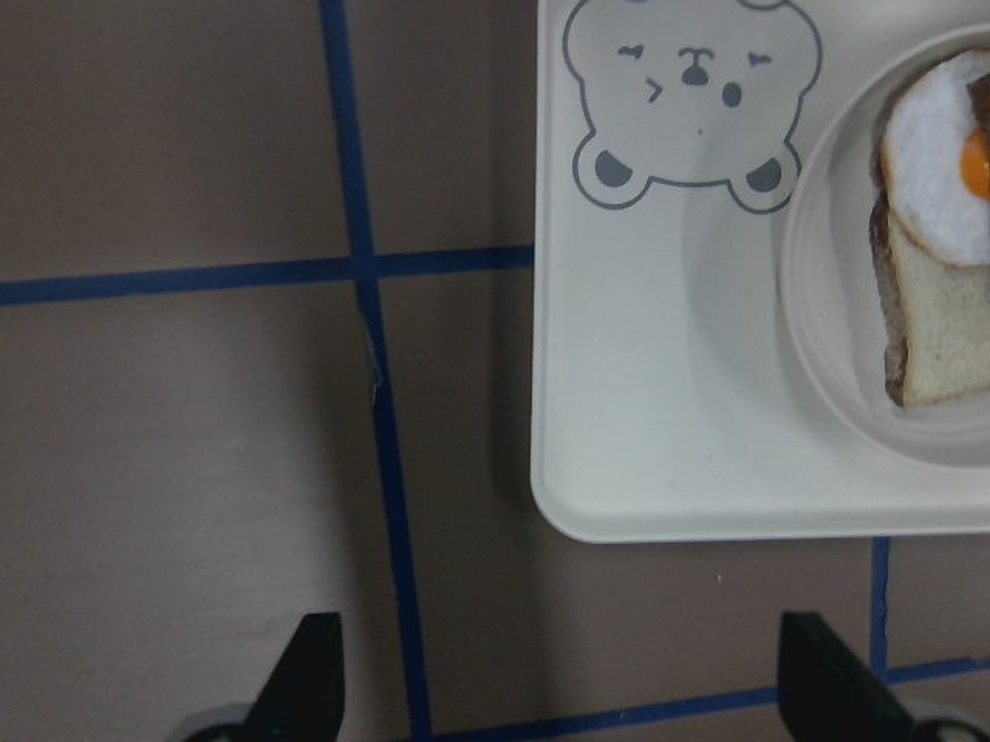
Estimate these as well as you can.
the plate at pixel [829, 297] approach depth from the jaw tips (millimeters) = 189
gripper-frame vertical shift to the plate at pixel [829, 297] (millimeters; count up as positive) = 73
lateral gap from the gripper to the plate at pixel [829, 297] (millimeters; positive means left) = -142
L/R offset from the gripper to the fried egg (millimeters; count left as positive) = -173
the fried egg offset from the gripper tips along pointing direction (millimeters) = 161
